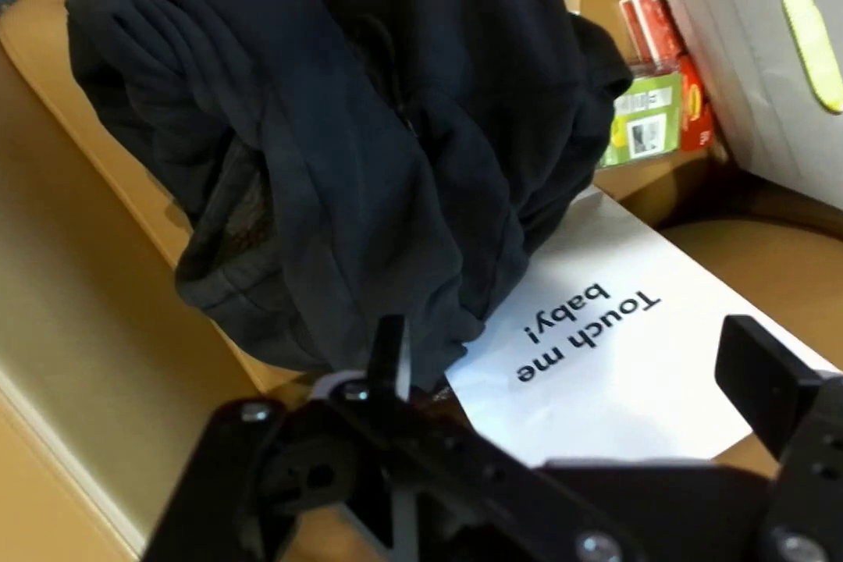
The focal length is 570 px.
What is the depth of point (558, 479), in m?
0.093
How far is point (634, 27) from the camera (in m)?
0.560
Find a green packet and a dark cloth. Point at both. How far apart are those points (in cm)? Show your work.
Green packet: pixel (649, 106), depth ≈ 55.2 cm
Dark cloth: pixel (368, 135), depth ≈ 35.0 cm
Offset across the image ≈ 25.1 cm
Depth offset = 55.2 - 35.0 = 20.2 cm
Distance = √(offset across the image² + depth offset²) = √(25.1² + 20.2²) = 32.2 cm
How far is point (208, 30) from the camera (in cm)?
32.5
